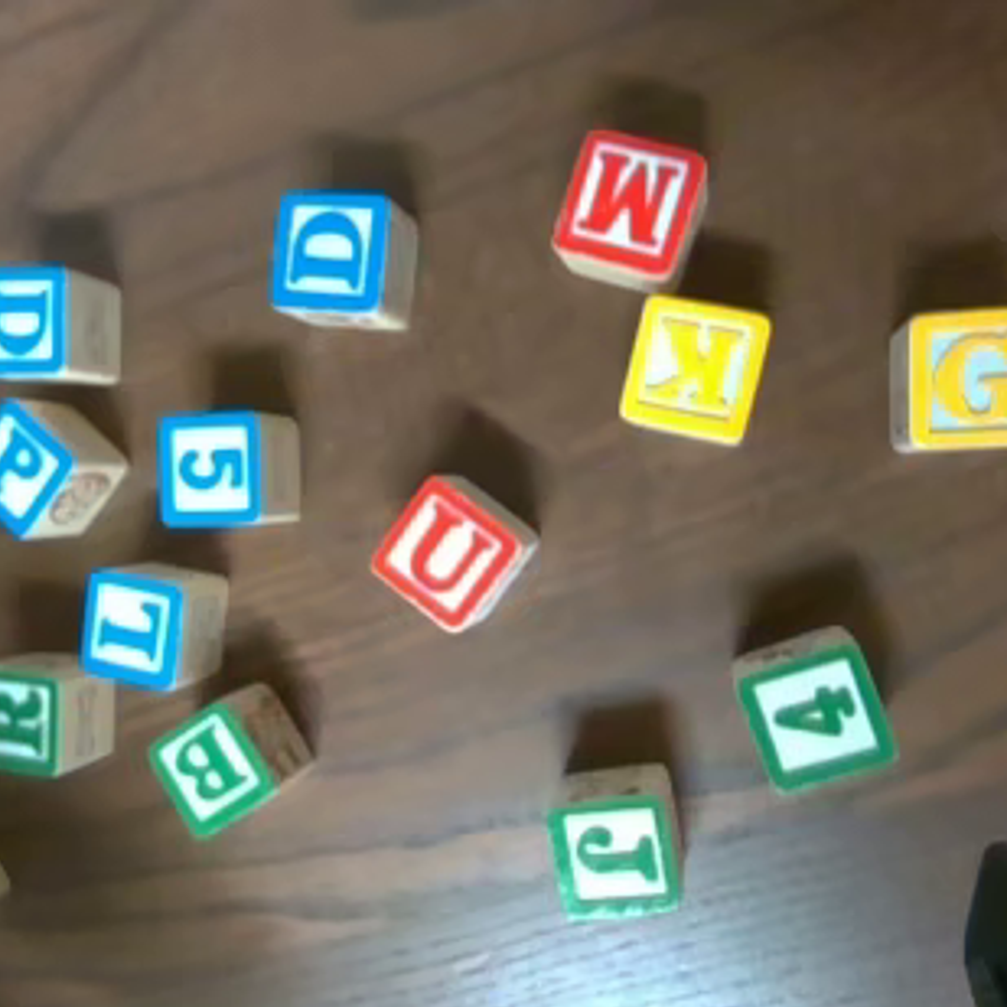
[request] Should the camera pan right to bring the yellow cube near x=702, y=343 to the centre of the shot?
[reply] yes
[request] Would someone who claims the yellow cube near x=702, y=343 lies right of the image centre be mistaken?
[reply] no
